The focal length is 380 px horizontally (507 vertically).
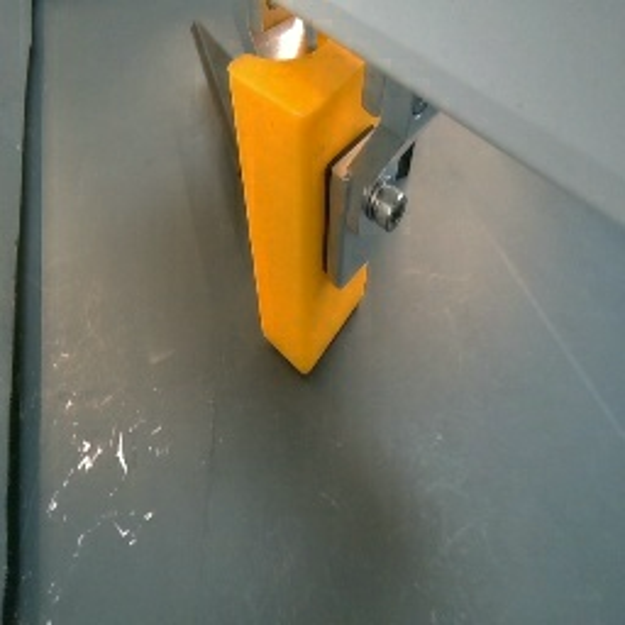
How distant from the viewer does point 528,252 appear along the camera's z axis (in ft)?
0.695

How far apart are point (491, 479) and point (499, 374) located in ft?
0.130

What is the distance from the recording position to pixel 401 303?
198 millimetres

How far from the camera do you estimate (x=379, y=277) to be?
20.6 centimetres

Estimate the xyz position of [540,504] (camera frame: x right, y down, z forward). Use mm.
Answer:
(97, 59, 155)

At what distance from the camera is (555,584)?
143 mm

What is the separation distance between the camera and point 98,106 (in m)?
0.277

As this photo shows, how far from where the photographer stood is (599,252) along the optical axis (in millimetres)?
211

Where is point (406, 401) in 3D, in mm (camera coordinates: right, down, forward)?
(47, 31, 175)

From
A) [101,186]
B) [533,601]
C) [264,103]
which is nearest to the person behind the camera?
[264,103]

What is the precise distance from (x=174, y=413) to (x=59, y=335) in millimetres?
73

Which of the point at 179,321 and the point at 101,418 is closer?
the point at 101,418

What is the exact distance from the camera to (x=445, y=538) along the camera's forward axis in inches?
5.92

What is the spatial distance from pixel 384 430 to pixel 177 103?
0.746 ft

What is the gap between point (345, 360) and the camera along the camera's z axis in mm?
185

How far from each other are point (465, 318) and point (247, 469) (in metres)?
0.121

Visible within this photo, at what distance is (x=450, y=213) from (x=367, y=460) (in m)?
0.125

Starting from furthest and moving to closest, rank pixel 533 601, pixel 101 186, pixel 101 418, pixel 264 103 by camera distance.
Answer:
pixel 101 186 → pixel 101 418 → pixel 533 601 → pixel 264 103

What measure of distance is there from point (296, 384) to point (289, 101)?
0.101m

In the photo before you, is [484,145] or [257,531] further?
[484,145]

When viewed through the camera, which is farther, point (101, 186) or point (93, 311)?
point (101, 186)

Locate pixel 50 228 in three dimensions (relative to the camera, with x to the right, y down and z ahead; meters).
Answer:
(-0.152, -0.038, 0.225)

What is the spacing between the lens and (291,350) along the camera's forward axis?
17.7 cm
